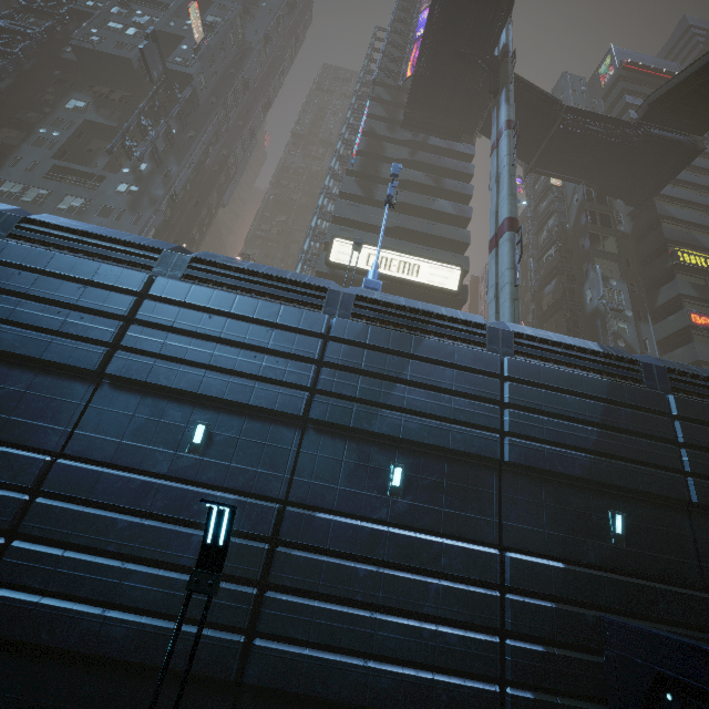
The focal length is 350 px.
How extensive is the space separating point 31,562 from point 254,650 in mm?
5458

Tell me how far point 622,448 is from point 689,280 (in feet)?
92.4

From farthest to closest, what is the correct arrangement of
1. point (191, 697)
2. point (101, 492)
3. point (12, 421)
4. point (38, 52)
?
point (38, 52) > point (12, 421) > point (101, 492) > point (191, 697)

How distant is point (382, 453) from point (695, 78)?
1333 inches

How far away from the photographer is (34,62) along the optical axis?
34531 mm

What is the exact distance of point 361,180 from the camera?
3189cm

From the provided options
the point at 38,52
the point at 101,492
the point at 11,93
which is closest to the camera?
the point at 101,492

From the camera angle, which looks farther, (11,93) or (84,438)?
(11,93)

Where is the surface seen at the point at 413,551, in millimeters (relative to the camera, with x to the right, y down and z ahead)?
(1539, 5105, 9203)

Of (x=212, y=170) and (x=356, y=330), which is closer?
(x=356, y=330)

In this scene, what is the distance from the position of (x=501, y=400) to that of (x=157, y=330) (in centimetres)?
1114

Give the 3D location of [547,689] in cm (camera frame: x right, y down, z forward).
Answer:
(457, 792, 838)

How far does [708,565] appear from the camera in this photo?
1024 centimetres

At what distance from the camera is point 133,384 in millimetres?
10273

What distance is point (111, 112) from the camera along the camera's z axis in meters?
35.1

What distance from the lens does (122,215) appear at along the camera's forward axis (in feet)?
99.0

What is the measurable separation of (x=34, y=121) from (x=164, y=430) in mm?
41941

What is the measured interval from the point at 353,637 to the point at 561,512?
6.69 m

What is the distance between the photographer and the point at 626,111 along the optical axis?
133 feet

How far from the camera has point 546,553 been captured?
980cm

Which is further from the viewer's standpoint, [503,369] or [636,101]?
[636,101]

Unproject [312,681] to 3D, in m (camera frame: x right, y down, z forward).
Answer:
(-0.92, 7.24, 7.84)

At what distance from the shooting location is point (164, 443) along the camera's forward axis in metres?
9.71
